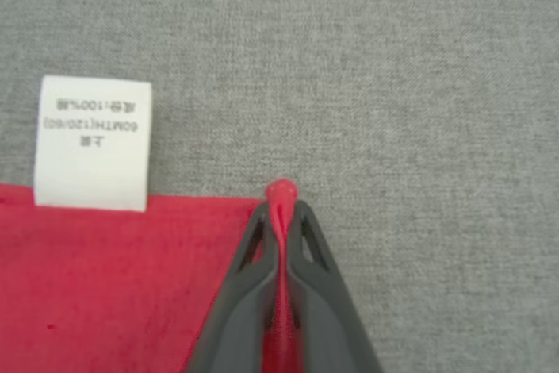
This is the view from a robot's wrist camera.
In which direction, right or left, would the white care label at <93, 149> travel across the frame if it were brought toward the middle? right
Turning the picture 90 degrees clockwise into portrait, which half would hold the white care label at <93, 149>, the bottom or top? top
